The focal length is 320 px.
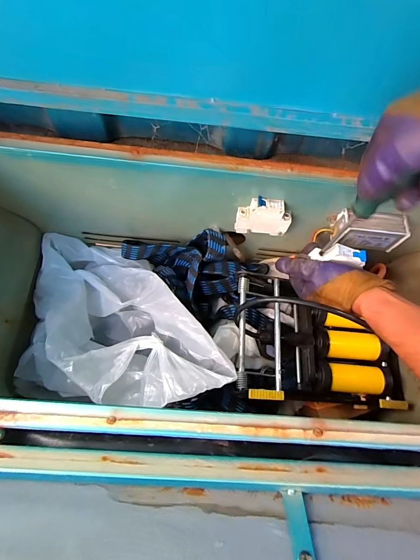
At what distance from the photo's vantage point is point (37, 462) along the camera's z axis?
237 mm

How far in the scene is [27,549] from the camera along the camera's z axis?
0.697 ft

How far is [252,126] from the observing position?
0.347 metres

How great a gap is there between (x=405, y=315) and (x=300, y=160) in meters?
0.240

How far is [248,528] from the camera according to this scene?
23.1 centimetres

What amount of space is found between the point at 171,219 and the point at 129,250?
89 mm

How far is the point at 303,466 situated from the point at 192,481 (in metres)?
0.091

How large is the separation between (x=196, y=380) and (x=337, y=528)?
0.655ft

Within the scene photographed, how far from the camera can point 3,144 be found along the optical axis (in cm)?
35.4

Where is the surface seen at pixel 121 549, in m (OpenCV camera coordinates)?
(-0.060, 0.183, 0.216)

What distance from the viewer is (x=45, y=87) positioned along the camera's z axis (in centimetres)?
32.3

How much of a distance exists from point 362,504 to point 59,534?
22.9 centimetres

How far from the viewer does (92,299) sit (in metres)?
0.542

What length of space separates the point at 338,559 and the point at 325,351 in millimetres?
298

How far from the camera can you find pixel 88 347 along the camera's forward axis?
48.1 centimetres

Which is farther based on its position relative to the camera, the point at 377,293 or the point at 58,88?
the point at 377,293

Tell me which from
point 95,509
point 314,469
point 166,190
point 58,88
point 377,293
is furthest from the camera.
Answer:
point 166,190

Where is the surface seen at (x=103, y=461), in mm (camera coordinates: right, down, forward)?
(-82, 139, 243)

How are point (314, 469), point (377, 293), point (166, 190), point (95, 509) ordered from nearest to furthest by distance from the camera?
point (95, 509) → point (314, 469) → point (377, 293) → point (166, 190)

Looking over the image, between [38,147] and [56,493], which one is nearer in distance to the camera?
[56,493]

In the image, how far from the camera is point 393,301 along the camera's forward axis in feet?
1.178

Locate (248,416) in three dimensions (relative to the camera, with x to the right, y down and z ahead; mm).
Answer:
(33, 116, 268)

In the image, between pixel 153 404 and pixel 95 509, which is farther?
pixel 153 404
